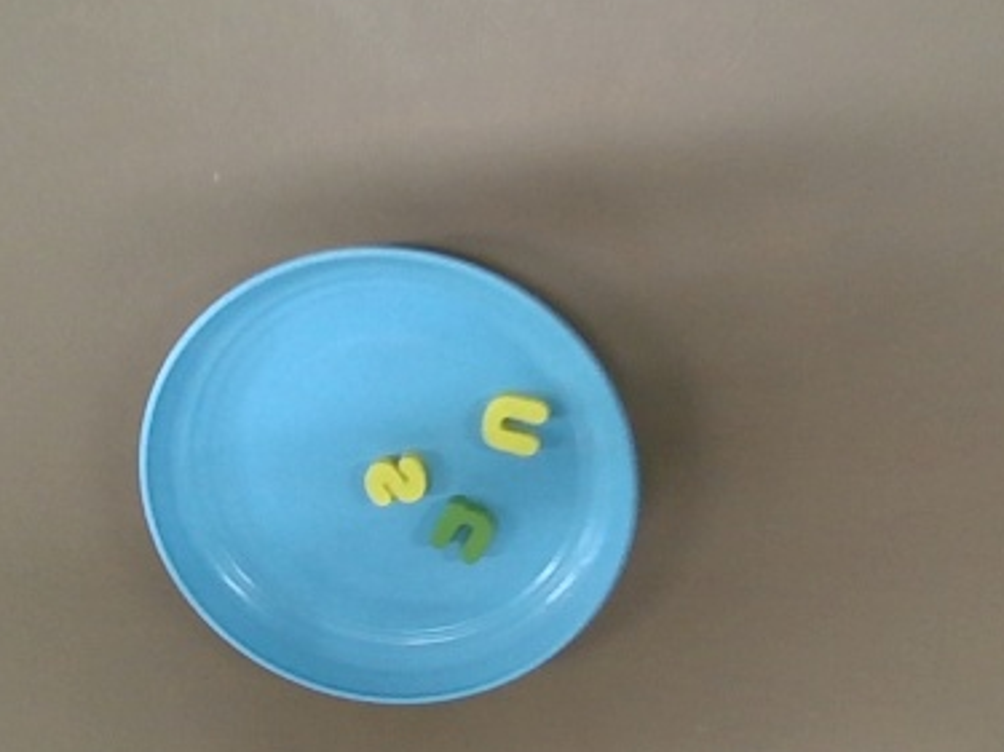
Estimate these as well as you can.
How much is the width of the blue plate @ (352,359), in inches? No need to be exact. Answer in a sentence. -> The estimated width of the blue plate @ (352,359) is 8 inches.
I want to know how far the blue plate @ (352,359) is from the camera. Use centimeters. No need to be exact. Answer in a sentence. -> Looking through the camera, the blue plate @ (352,359) is about 41 centimeters away.
